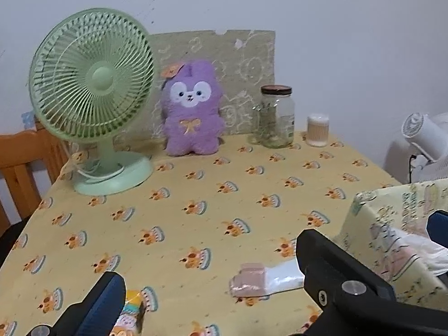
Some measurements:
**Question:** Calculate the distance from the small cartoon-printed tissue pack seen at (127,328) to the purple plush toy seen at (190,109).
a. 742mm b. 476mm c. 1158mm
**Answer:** b

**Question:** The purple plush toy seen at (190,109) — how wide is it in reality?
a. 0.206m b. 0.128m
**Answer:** b

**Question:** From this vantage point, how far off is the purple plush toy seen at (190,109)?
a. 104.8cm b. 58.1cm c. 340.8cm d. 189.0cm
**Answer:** b

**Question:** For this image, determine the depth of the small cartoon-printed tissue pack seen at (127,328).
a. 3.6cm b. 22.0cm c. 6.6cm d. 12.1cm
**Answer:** b

